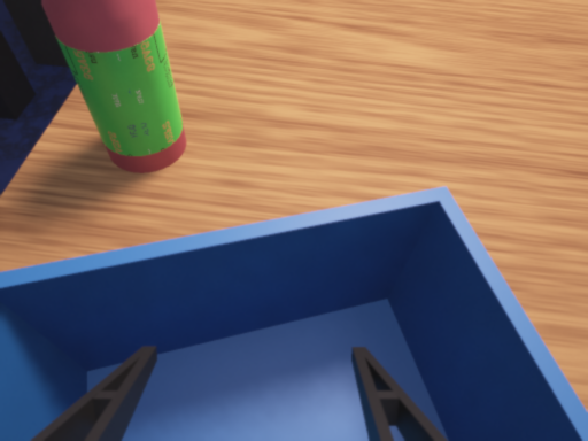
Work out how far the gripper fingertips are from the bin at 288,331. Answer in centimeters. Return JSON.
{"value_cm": 6.7}
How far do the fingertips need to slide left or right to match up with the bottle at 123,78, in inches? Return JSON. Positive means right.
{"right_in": -2.8}
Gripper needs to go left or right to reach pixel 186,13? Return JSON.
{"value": "left"}
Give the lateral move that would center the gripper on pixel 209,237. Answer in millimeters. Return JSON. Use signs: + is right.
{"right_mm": -14}
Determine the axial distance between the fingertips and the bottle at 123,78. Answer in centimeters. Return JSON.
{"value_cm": 9.9}
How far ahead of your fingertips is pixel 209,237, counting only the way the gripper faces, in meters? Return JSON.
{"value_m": 0.009}
